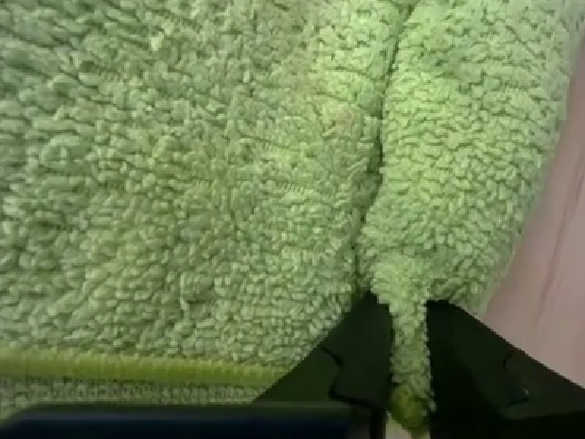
* **the spot at pixel (x=206, y=395) observed depth:** 8 cm.
* **3D dist the spot at pixel (x=452, y=277) to the spot at pixel (x=139, y=259):** 6 cm.
* **the spot at pixel (x=452, y=277) compared to the spot at pixel (x=455, y=385), nearer:** The spot at pixel (x=455, y=385).
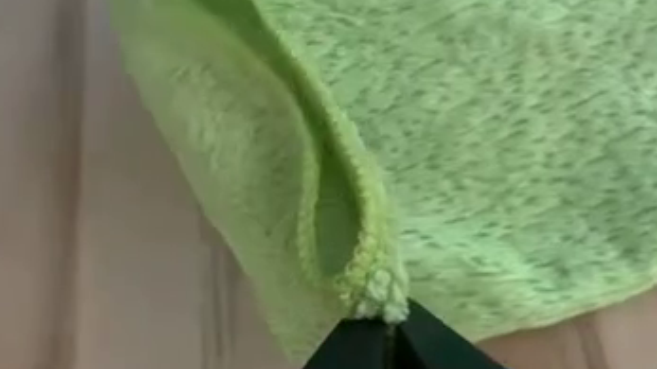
* **the spot at pixel (x=635, y=27) observed depth:** 15 cm.
* **3D dist the spot at pixel (x=413, y=315) to the spot at pixel (x=635, y=27):** 10 cm.
* **the spot at pixel (x=529, y=140) compared to the spot at pixel (x=413, y=315), nearer:** The spot at pixel (x=413, y=315).
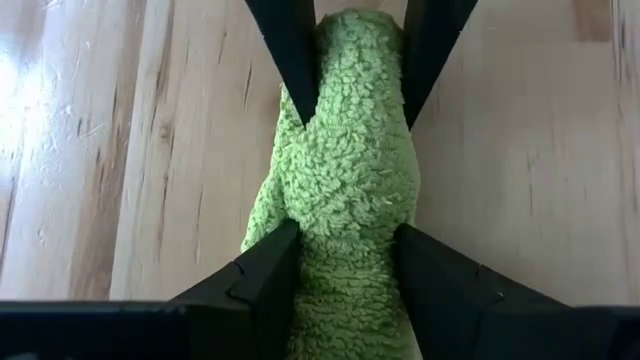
* **the spot at pixel (x=529, y=279) observed depth:** 11 cm.
* **3D dist the spot at pixel (x=384, y=152) to the spot at pixel (x=326, y=205):** 2 cm.
